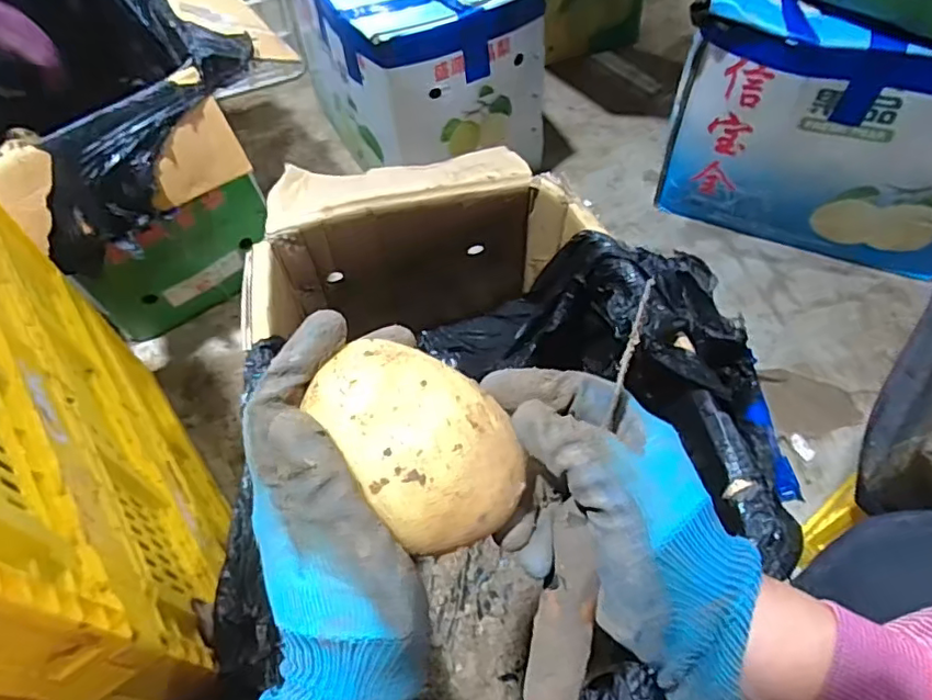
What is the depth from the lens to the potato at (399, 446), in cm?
27.3
